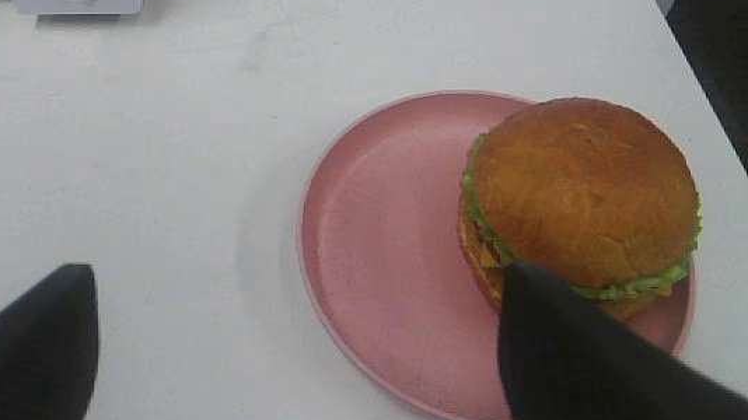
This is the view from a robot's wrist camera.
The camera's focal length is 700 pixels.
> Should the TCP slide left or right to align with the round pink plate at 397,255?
Right, as far as I can tell.
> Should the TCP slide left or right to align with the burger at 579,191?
Right, as far as I can tell.
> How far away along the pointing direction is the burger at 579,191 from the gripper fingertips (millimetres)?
I'd say 172 mm.
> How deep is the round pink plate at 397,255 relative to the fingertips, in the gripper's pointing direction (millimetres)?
Approximately 242 mm.
